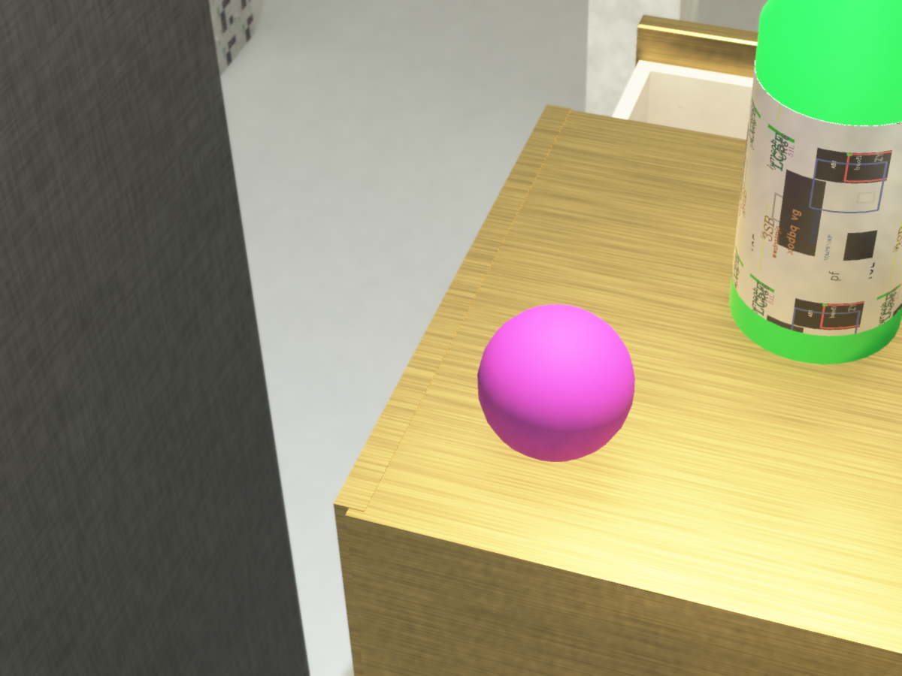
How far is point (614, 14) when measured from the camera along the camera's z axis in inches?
105.02

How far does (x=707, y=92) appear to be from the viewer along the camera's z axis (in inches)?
33.34

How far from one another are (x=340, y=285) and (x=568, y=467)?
2026mm

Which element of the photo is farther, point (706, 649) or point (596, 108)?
point (596, 108)

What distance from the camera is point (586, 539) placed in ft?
1.870

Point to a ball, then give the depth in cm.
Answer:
(555,383), 55.9 cm

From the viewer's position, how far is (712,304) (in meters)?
0.660

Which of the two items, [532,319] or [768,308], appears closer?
[532,319]

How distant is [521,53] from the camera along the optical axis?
10.146 feet

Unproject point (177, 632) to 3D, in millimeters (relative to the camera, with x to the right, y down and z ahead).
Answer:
(-251, 271, 1499)

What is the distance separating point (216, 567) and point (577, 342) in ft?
3.454

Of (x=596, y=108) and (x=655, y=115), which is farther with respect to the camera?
(x=596, y=108)

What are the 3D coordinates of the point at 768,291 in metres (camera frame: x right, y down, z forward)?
(0.121, -0.018, 0.620)

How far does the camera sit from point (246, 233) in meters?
2.714

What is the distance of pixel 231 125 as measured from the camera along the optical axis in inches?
116.00

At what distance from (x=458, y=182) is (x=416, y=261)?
0.221 m

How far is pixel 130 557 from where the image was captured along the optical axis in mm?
1369

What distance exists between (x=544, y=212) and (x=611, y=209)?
2.9 cm
